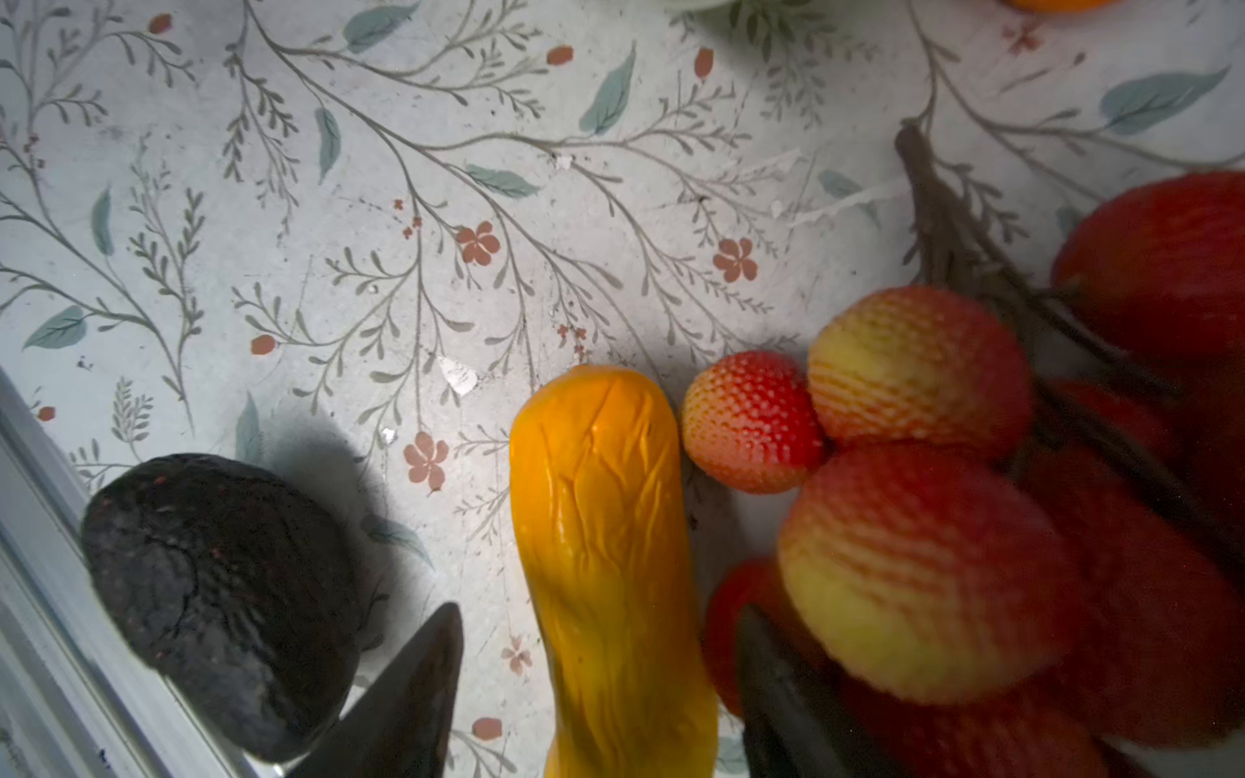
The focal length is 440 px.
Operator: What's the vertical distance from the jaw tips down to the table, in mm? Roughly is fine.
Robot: The tips are 50 millimeters up.
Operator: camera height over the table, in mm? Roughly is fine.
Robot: It's 144 millimeters up.
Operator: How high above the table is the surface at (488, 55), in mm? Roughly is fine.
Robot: Its height is 0 millimeters.
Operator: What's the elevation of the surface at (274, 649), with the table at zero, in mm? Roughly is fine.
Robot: Its height is 39 millimeters.
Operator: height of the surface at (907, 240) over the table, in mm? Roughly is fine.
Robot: It's 0 millimeters up.
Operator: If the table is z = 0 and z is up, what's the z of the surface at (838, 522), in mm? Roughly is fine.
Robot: Its height is 70 millimeters.
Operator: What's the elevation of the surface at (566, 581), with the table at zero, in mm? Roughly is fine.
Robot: It's 44 millimeters up.
